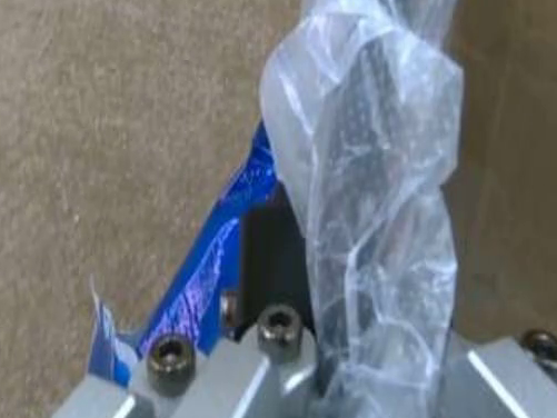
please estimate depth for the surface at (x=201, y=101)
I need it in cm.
approximately 45.8 centimeters
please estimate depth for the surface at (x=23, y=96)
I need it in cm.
approximately 43.4 centimeters
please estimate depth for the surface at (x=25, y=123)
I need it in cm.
approximately 42.7 centimeters
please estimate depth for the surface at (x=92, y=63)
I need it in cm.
approximately 45.2 centimeters
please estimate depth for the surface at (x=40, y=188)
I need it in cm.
approximately 41.4 centimeters
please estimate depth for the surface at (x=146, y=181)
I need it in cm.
approximately 43.0 centimeters
